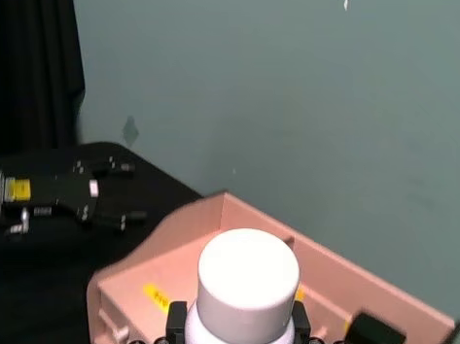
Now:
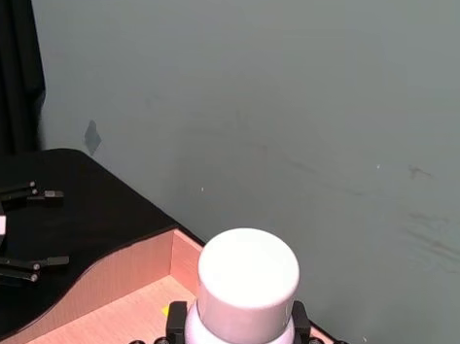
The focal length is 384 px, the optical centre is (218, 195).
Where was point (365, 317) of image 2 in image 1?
[373, 268]
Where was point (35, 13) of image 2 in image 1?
[77, 22]
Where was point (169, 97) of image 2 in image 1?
[205, 94]
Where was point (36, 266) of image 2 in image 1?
[123, 218]
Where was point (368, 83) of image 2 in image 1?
[374, 79]
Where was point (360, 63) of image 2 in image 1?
[368, 64]
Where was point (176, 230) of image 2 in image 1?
[226, 194]
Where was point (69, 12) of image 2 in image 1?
[112, 21]
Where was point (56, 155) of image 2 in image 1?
[99, 147]
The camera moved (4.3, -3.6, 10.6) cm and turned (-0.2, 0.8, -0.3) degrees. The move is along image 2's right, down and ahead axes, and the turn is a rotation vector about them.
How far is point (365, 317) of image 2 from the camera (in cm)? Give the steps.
In image 1: (373, 268)
Lens distortion: small
Corrected for the turn = (373, 268) rotated by (0.2, -0.8, 0.3) degrees = (366, 267)
Disparity in y = 267 − 317 = -50 px
Pixels from centre = 267 − 195 = 72 px
Depth = (focal length × move down − pixels from centre × move ahead) ÷ disparity = (384 × (-3.6) − 72 × 10.6) ÷ (-50) = (-1382.4 − 763.2) ÷ (-50) = -2145.6 ÷ (-50) = 42.9 cm
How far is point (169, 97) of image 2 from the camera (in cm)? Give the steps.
In image 1: (205, 94)
Lens distortion: small
Corrected for the turn = (205, 94) rotated by (0.2, -0.8, 0.3) degrees = (200, 92)
Disparity in x = 200 − 169 = 31 px
Pixels from centre = 200 − 218 = -18 px
Depth = (focal length × move right − pixels from centre × move ahead) ÷ disparity = (384 × 4.3 − (-18) × 10.6) ÷ 31 = (1651.2 − (-190.8)) ÷ 31 = 1842 ÷ 31 = 59.4 cm
